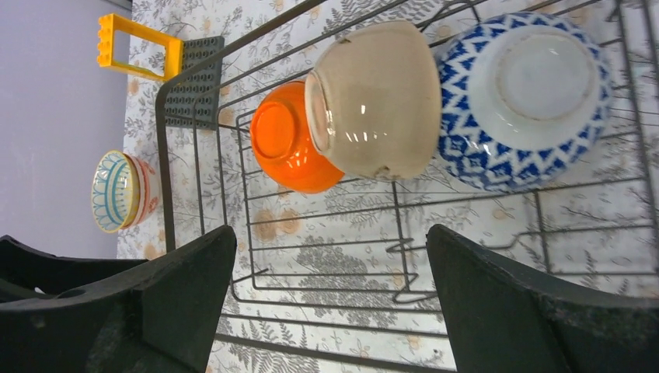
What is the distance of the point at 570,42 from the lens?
0.17m

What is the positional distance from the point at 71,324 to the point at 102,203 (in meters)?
0.56

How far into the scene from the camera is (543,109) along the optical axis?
0.17 metres

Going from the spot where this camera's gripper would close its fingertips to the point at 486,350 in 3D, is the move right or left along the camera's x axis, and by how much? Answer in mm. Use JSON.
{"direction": "right", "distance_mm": 43}

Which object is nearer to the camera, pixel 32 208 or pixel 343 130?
pixel 343 130

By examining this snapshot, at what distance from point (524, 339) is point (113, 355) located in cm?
8.8

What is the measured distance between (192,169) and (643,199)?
50.5 centimetres

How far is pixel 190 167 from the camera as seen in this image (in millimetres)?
505

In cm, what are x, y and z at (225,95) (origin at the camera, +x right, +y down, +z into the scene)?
(-14.6, -13.0, 45.9)

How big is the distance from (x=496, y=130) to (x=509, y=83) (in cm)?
2.5

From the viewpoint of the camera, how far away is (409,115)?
0.20 meters

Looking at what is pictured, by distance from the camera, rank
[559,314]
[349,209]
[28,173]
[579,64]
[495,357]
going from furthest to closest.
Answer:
[28,173]
[349,209]
[579,64]
[495,357]
[559,314]

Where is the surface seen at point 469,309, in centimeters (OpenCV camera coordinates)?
(4.2, 3.7, 10.3)

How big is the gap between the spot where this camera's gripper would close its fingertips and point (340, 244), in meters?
0.21

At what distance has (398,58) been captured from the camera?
0.20 meters

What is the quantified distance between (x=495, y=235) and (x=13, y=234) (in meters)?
0.71

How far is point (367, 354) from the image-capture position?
343 mm

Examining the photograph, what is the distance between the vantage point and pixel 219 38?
0.45 meters

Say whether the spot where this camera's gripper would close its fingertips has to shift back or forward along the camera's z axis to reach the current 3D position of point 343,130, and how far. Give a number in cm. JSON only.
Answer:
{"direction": "forward", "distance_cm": 6.3}

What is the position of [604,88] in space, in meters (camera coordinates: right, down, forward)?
(0.151, -0.056, 0.184)

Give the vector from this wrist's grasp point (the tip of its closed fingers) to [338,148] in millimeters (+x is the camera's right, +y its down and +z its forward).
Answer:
(5, -46, 72)

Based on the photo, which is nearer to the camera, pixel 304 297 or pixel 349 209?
pixel 349 209

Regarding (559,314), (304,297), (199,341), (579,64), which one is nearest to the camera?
(559,314)

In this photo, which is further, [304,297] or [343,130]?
[304,297]

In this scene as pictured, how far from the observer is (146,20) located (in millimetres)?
570

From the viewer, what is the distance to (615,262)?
0.23 m

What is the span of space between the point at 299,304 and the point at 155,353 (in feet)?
1.05
